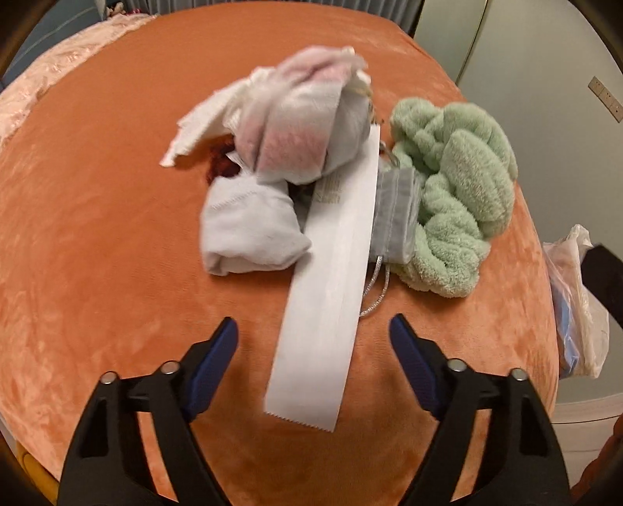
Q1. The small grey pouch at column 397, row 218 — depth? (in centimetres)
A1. ~13.5 centimetres.

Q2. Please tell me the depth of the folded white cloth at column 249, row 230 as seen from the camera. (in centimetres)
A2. ~12.3 centimetres.

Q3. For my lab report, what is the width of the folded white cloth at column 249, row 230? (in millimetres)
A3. ~56 millimetres.

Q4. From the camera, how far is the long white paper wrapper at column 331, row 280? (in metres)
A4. ~0.130 metres.

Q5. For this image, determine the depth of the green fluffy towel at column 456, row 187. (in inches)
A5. ~4.7 inches.

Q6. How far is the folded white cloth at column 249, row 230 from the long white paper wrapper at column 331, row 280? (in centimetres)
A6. ~5.2 centimetres.

